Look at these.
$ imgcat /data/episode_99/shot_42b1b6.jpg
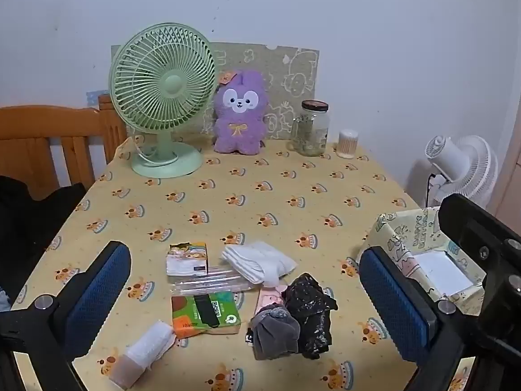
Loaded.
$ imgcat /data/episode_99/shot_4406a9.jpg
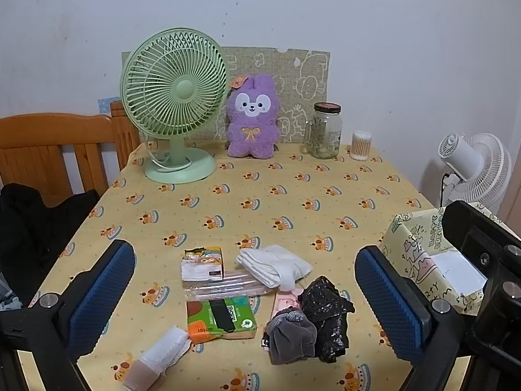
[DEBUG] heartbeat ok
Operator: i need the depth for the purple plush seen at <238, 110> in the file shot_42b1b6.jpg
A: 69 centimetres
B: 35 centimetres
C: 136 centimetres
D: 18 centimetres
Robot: A
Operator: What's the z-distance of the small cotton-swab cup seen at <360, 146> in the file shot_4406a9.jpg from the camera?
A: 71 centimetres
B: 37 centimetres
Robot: A
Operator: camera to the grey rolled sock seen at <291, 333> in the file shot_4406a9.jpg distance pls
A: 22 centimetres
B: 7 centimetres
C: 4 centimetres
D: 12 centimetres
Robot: A
